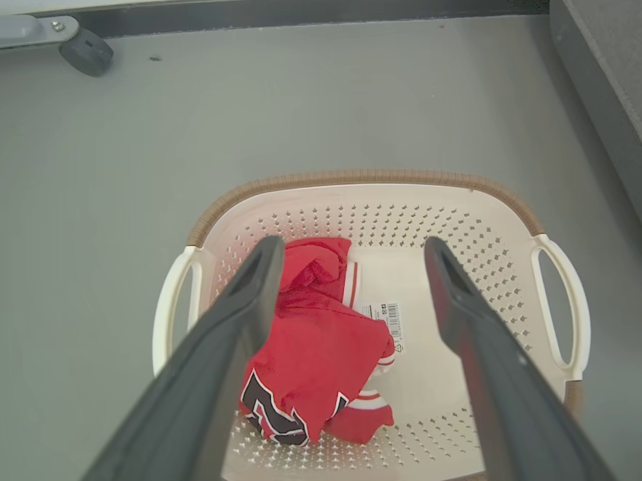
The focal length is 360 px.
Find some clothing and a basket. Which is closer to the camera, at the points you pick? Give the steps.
Clothing: at (328, 347), depth ≈ 32.0 cm
Basket: at (382, 209), depth ≈ 35.7 cm
Comparison: 32.0 < 35.7
Closer: clothing
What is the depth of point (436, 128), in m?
0.520
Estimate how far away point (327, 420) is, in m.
0.320
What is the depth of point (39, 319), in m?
0.383
